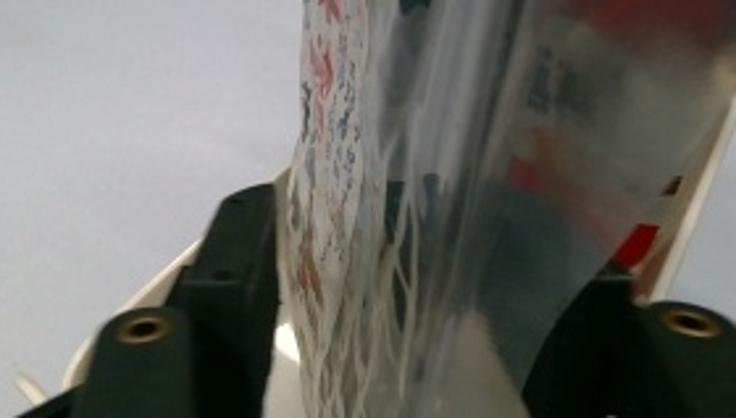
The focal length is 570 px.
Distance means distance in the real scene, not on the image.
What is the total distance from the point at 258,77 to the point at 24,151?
0.492ft

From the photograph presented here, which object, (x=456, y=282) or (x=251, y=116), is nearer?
(x=456, y=282)

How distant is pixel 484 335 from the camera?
0.071 metres

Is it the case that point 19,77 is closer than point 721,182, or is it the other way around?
point 721,182

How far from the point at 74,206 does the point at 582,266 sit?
0.965 feet

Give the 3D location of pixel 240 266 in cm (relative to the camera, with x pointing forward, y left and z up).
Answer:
(7.8, 1.7, -0.8)

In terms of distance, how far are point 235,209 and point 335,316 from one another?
24 mm

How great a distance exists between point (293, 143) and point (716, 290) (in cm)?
22.5

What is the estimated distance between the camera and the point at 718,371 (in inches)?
2.51

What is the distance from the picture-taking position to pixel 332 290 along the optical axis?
3.57 inches

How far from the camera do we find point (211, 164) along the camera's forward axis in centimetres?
32.0

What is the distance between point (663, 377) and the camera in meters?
0.065

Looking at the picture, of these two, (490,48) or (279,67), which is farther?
(279,67)

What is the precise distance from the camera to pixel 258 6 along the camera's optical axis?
1.432ft

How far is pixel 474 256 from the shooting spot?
0.063 m

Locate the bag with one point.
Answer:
(432, 138)

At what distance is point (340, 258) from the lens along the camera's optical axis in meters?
0.086

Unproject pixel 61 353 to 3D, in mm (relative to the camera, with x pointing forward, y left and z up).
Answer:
(241, 133, -63)
